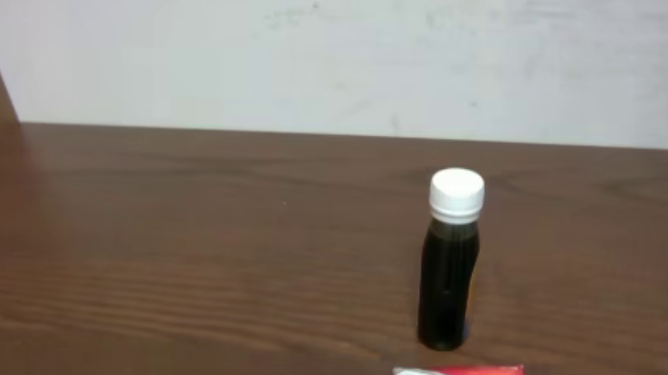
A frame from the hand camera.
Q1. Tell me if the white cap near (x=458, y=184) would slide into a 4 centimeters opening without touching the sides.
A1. Yes

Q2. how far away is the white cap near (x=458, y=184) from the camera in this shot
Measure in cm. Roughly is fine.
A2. 28 centimeters

